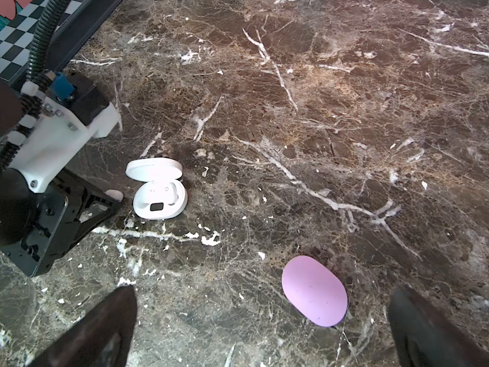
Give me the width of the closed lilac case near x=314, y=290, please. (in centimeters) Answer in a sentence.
Width-wise, the closed lilac case near x=314, y=290 comes in at 4.1 cm.

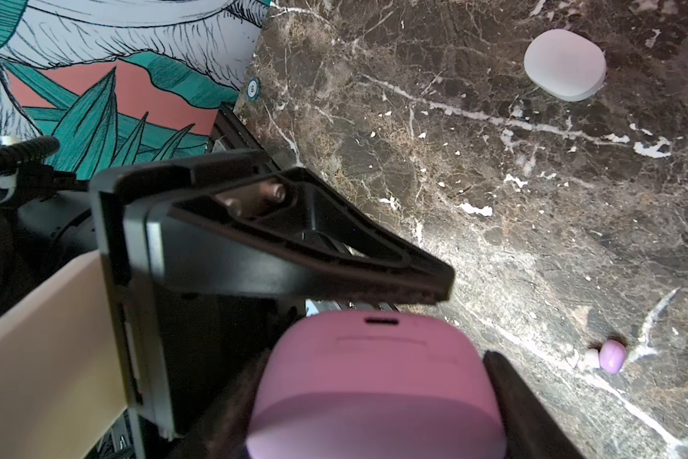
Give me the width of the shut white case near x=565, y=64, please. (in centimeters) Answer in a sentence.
Width-wise, the shut white case near x=565, y=64 comes in at 6.1 cm.

